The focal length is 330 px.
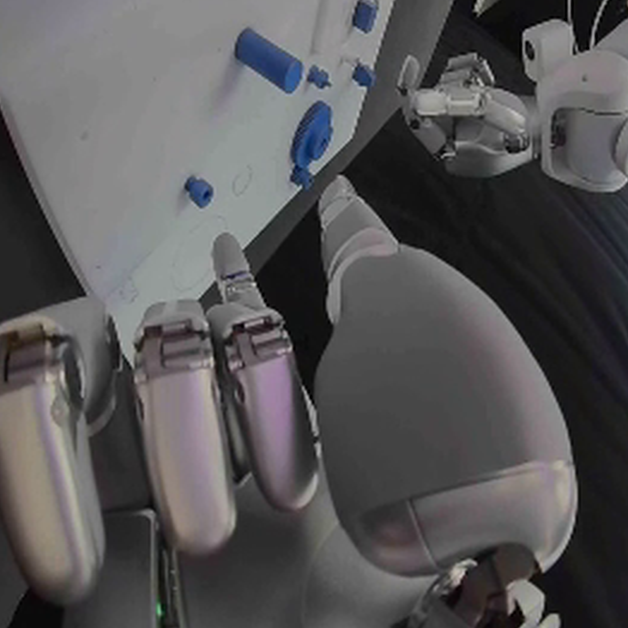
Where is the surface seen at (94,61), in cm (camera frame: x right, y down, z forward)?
(-8.5, -7.4, 9.0)

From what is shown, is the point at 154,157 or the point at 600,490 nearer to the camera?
the point at 154,157

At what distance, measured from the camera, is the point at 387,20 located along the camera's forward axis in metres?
0.310

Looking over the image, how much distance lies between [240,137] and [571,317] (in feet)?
4.280

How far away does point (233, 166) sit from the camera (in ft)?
0.753

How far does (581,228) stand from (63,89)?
190.0 centimetres

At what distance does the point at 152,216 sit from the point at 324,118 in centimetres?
20.6

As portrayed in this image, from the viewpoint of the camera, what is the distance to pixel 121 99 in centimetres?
11.0

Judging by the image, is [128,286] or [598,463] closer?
[128,286]

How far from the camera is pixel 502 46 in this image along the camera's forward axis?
6.821ft

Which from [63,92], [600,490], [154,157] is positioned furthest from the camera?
[600,490]

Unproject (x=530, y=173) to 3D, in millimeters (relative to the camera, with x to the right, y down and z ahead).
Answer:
(1072, -535, 1294)

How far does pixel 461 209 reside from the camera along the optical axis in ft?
3.370

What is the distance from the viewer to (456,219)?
3.281 feet

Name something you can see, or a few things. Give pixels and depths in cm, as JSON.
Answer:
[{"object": "small blue peg", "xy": [200, 195], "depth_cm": 17.5}]

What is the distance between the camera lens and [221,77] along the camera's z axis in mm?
153

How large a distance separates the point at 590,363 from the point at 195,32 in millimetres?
1390

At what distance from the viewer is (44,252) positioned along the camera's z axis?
13.3cm
